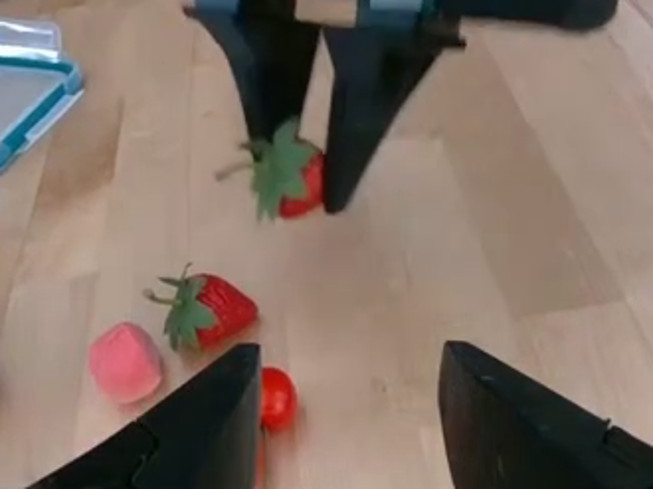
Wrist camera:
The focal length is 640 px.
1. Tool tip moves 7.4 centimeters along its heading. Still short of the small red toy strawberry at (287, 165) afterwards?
yes
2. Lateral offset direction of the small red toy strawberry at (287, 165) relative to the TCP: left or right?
Left, I think.
